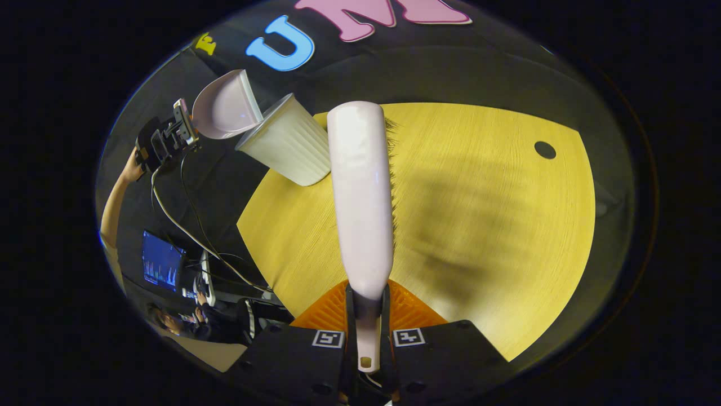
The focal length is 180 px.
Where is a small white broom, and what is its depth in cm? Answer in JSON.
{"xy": [360, 198], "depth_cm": 10.0}
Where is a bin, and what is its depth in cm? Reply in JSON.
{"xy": [286, 141], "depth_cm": 41.0}
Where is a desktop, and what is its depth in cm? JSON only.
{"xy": [496, 225], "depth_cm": 23.9}
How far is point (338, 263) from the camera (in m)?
0.37
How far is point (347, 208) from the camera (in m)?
0.10
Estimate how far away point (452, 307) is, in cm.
22.0
